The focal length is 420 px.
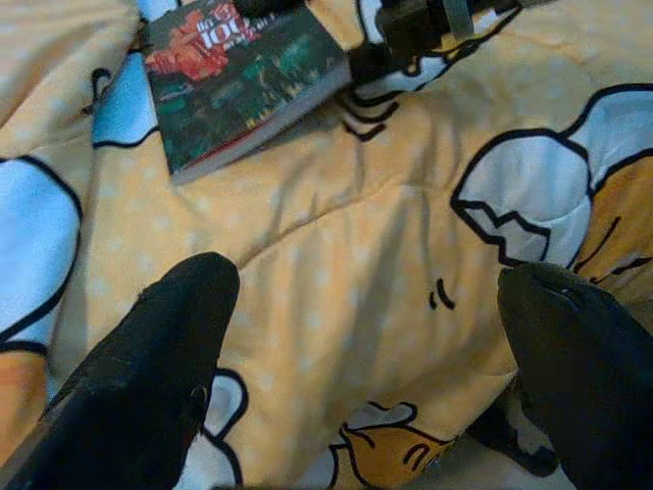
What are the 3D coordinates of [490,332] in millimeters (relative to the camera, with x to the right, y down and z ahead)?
(123, 63, 317)

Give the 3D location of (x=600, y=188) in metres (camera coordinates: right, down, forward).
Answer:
(0.199, -0.046, 0.303)

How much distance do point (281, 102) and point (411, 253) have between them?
134 mm

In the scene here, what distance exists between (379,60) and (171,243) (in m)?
0.18

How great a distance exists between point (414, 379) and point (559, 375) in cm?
25.6

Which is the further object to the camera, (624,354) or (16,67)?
(16,67)

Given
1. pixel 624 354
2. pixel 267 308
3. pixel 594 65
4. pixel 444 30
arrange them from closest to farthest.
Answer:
pixel 624 354 → pixel 444 30 → pixel 267 308 → pixel 594 65

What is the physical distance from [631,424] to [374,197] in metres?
0.22

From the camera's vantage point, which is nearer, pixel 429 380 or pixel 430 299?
pixel 430 299

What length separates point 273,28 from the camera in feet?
1.03

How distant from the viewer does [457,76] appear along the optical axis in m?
0.30

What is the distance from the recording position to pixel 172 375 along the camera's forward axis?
68 millimetres

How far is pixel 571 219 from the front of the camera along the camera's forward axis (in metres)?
0.30

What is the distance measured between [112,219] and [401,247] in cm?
18.9

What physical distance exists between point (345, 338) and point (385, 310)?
35mm

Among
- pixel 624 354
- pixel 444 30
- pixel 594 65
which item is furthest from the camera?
pixel 594 65

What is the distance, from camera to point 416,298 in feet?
0.94

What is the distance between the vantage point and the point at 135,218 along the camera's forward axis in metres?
0.27

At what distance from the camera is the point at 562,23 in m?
0.33

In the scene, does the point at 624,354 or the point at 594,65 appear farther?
the point at 594,65

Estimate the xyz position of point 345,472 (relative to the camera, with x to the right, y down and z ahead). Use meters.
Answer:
(0.017, 0.244, 0.457)

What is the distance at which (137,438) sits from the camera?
61 millimetres

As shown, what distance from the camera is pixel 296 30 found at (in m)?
0.30
